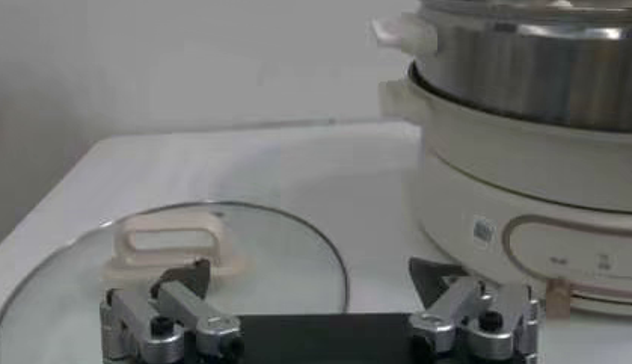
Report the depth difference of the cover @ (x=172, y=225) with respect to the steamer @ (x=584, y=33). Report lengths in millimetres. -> 93
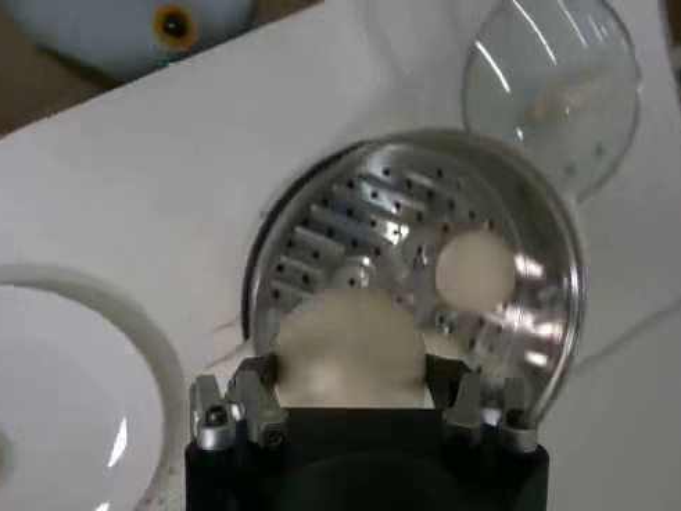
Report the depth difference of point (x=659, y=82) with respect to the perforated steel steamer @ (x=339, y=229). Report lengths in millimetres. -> 296
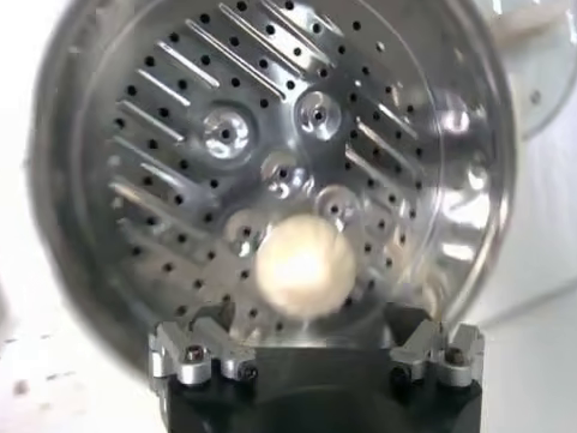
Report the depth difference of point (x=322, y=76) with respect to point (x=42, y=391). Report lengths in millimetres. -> -116
